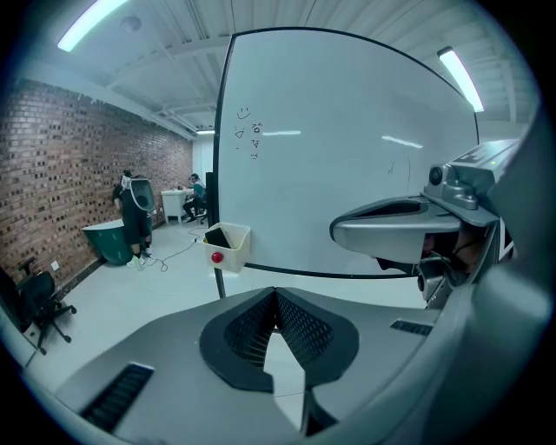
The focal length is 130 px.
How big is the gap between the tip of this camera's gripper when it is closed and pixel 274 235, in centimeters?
30.2

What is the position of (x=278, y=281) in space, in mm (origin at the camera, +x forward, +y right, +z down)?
(1443, 24, 708)

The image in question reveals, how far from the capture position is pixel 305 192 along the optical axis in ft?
1.190

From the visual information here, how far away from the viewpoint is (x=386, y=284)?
50.33 inches

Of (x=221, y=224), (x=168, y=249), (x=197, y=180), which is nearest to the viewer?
(x=221, y=224)

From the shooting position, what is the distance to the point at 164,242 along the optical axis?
1.968 metres

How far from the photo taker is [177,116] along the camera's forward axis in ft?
7.796

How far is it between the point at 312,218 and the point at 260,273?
1.390 meters

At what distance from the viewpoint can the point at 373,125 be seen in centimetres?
27.8

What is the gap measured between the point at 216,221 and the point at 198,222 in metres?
3.246

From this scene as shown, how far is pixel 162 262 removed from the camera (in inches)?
58.21

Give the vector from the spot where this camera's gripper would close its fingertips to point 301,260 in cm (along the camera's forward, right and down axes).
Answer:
(31.4, 7.4, 8.0)

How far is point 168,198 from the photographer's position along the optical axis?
2691 millimetres

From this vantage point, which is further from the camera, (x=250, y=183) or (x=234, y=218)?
(x=234, y=218)

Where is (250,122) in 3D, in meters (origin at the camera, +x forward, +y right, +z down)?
(0.325, -0.074, -0.284)

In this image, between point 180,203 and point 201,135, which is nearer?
point 180,203

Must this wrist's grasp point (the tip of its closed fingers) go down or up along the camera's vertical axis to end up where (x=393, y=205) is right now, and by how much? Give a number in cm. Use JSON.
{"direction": "up", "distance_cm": 6.8}

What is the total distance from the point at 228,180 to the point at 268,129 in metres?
0.188

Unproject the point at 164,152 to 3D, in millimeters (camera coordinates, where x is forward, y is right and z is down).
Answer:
(2533, -2847, -1729)

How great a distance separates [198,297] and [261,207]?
4.364 ft

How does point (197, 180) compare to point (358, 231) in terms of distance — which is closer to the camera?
point (358, 231)

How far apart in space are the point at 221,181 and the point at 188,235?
257.4 centimetres

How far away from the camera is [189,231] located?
2550 mm

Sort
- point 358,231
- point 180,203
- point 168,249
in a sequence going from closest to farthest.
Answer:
point 358,231 < point 168,249 < point 180,203

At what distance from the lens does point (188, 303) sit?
1.016 metres

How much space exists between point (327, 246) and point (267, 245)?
0.643 feet

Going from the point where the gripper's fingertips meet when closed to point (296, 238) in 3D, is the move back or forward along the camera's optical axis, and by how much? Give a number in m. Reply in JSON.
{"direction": "forward", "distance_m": 0.295}
